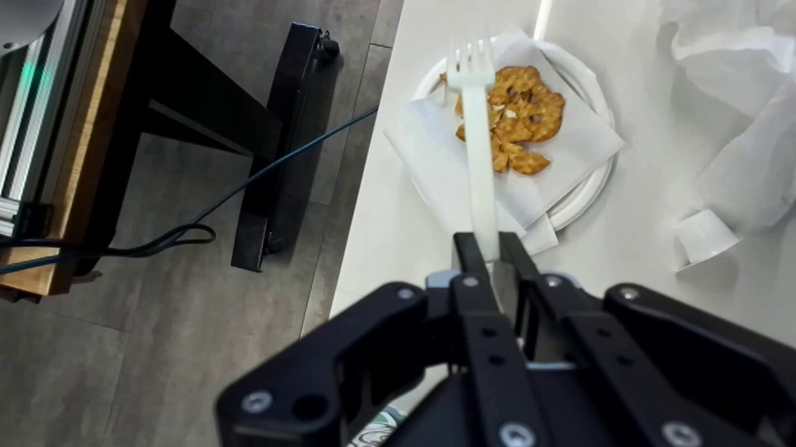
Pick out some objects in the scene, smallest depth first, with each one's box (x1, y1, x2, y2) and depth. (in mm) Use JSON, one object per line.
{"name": "white napkin", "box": [660, 0, 796, 245], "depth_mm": 284}
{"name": "white plastic bag", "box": [661, 0, 796, 117], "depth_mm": 291}
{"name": "white plastic bag", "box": [698, 76, 796, 232], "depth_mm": 303}
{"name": "white napkin", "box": [384, 104, 558, 254], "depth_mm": 310}
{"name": "small white paper cup", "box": [675, 209, 740, 268], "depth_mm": 314}
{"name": "brown fried food", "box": [508, 152, 550, 175], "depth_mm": 324}
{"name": "brown fried food", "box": [491, 134, 509, 173], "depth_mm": 325}
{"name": "white plate", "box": [412, 42, 614, 231], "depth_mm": 326}
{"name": "brown fried food", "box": [494, 113, 534, 143], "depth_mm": 327}
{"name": "brown fried food", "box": [488, 107, 504, 130], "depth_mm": 327}
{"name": "white napkin", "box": [411, 30, 624, 228], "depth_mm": 327}
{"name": "brown fried food", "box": [506, 91, 565, 142], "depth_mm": 328}
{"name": "brown fried food", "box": [488, 66, 541, 106], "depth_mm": 330}
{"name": "black metal stand", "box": [83, 0, 339, 271], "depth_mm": 644}

